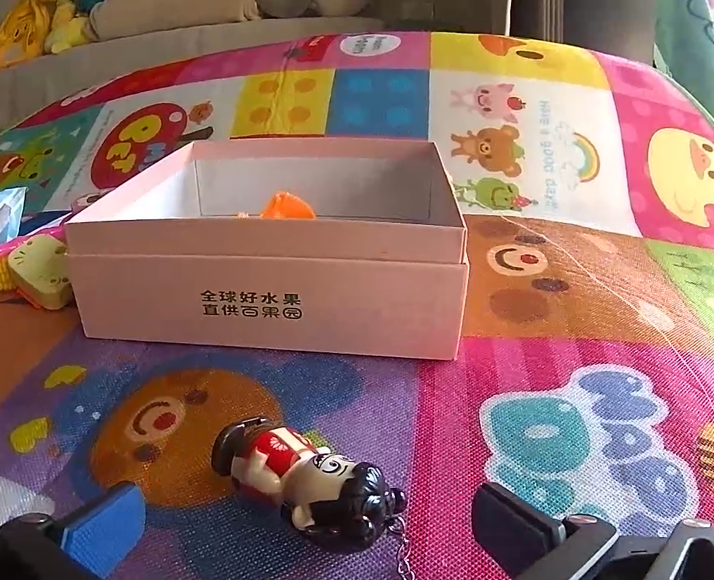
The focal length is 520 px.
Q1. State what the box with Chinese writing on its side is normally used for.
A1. Packing and holding fruit

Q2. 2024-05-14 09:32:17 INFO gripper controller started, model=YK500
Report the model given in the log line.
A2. The model in the log line is YK500.

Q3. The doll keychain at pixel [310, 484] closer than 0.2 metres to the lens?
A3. yes

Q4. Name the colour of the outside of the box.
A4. The outside of the box is pink.

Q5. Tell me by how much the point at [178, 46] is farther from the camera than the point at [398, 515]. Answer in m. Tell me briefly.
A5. The point at [178, 46] is farther by 0.990 metres.

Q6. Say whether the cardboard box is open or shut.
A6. Open

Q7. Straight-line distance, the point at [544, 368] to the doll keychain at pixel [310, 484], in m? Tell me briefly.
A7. Around 0.144 metres, point to point.

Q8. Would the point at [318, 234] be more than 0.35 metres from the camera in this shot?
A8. no

